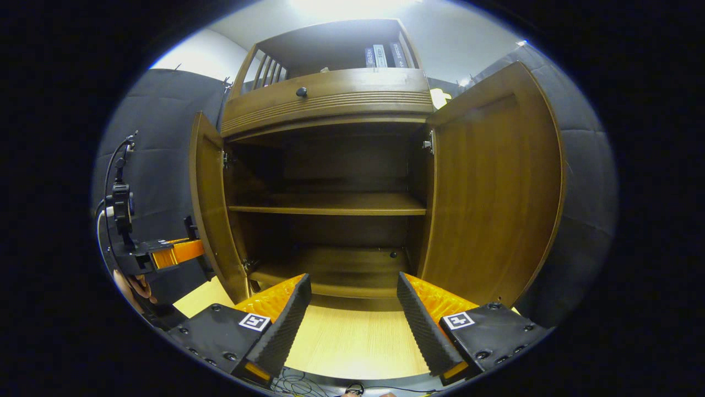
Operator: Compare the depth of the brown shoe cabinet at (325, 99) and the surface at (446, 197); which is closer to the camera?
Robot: the surface at (446, 197)
